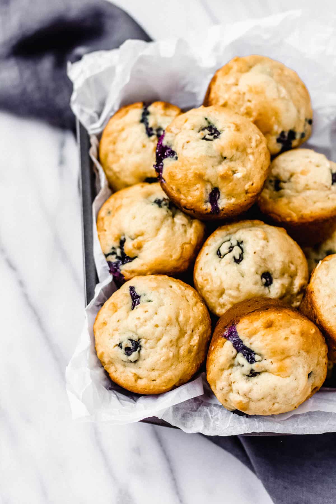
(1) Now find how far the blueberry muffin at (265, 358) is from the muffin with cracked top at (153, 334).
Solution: I'd say 69 mm.
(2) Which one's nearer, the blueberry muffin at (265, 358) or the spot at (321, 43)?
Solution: Closer: the blueberry muffin at (265, 358)
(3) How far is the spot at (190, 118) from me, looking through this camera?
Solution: Somewhere near 466 mm.
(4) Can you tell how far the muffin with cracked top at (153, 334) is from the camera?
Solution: 446 mm, roughly.
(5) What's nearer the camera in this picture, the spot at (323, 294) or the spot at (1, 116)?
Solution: It looks like the spot at (323, 294) is nearer.
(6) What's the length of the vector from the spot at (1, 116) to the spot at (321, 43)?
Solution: Best guess: 249 mm.
